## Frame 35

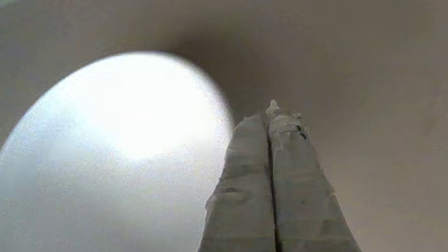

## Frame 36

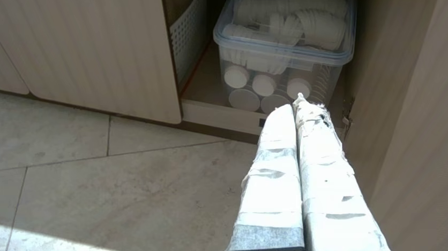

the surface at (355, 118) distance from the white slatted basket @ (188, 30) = 48 centimetres
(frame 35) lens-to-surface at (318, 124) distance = 22 centimetres
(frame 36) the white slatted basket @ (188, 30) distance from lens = 91 centimetres
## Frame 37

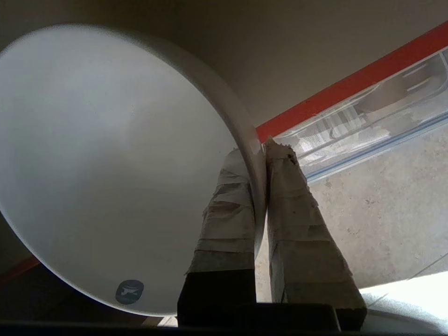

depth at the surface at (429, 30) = 13 centimetres
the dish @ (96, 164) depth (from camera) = 18 centimetres
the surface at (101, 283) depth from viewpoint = 17 centimetres
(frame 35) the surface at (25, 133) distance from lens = 21 centimetres
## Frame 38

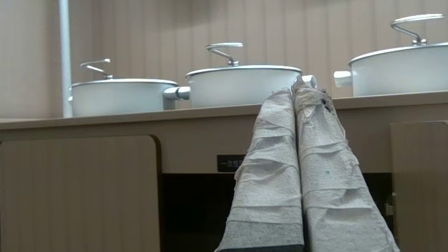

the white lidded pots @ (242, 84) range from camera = 96 centimetres
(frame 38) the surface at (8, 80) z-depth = 142 centimetres
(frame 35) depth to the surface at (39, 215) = 20 centimetres
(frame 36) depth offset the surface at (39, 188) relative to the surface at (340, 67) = 14 centimetres
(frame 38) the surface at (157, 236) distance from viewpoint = 70 centimetres
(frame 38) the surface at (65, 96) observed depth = 148 centimetres
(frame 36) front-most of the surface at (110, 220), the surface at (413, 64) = The surface at (413, 64)
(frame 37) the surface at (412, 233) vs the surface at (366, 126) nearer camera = The surface at (366, 126)
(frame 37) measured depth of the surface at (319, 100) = 16 centimetres
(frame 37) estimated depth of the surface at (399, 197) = 62 centimetres
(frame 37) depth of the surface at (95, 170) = 18 centimetres
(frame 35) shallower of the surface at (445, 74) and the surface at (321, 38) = The surface at (445, 74)
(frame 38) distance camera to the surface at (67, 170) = 80 centimetres
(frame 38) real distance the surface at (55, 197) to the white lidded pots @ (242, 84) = 49 centimetres
